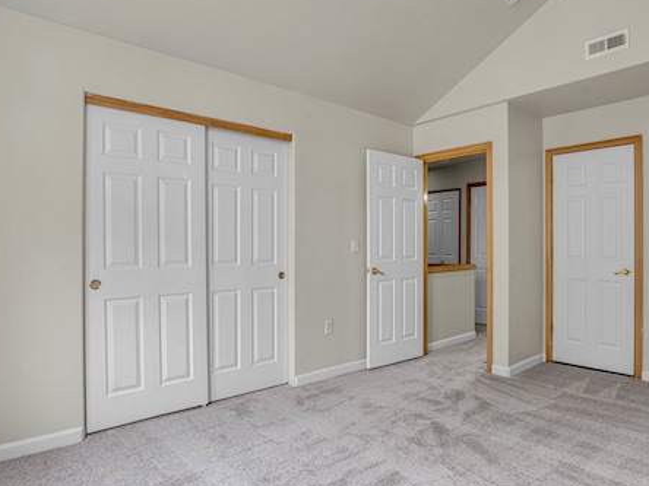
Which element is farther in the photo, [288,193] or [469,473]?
[288,193]

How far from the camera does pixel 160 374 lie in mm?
3120

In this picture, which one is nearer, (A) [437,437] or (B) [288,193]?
(A) [437,437]

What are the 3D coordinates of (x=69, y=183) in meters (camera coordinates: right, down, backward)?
(-1.50, -0.36, -2.75)

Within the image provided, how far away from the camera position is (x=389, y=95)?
4.06 metres

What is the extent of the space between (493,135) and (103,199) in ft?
10.5

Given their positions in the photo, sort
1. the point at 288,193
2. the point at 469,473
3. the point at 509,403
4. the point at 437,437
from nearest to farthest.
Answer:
the point at 469,473, the point at 437,437, the point at 509,403, the point at 288,193

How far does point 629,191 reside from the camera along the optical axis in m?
3.76

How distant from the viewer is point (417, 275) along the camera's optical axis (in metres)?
4.52

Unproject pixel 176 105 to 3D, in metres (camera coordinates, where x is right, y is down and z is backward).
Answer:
(-1.01, -0.95, -3.14)

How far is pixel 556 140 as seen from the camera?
4213mm

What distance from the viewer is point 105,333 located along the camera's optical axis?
291 cm

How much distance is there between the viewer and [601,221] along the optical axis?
3949mm

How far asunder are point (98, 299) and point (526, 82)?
3.61 metres

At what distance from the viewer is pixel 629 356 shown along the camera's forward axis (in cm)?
377

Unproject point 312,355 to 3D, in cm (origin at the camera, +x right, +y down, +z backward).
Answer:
(-10, 97, -384)

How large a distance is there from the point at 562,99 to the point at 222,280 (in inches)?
128

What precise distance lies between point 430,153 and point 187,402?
10.5 ft

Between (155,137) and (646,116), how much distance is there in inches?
156

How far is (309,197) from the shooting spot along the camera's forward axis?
3.83 metres

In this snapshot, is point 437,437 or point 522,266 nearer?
point 437,437

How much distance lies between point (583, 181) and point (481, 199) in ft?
7.64

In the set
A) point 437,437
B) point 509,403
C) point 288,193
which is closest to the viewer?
point 437,437
